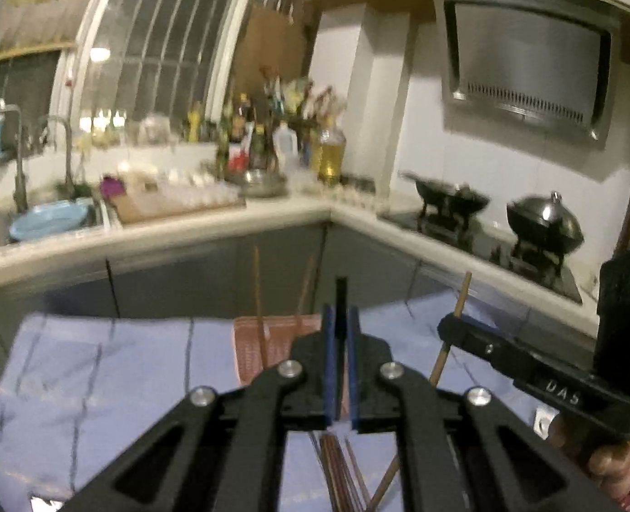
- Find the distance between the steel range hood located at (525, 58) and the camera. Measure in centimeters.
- 61.5 cm
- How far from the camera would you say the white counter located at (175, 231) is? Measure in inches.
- 23.9 in
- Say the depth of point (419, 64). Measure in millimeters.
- 1087 mm
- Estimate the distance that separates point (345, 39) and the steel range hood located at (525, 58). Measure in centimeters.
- 85.5 cm
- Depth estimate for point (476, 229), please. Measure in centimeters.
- 101.7 cm
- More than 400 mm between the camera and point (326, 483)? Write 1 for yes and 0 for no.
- 0
